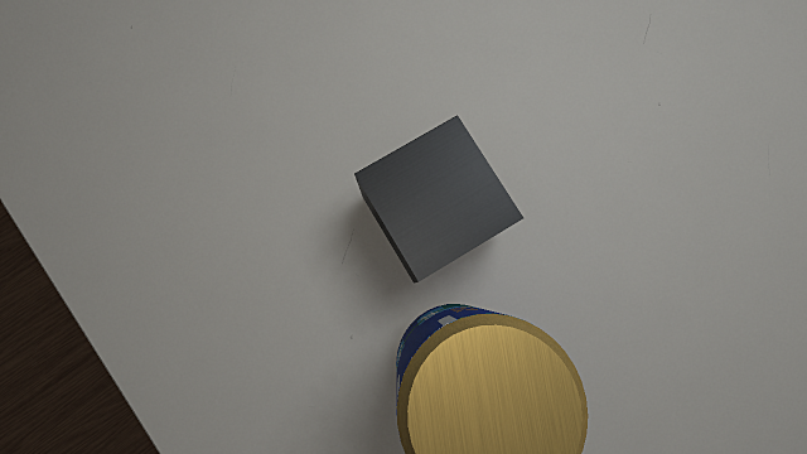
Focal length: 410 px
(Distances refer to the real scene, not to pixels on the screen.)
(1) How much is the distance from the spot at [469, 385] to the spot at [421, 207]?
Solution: approx. 10 cm
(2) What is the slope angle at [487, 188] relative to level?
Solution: approx. 0 deg
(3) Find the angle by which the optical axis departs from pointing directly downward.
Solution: approx. 8 deg
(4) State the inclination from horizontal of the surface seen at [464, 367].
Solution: approx. 0 deg
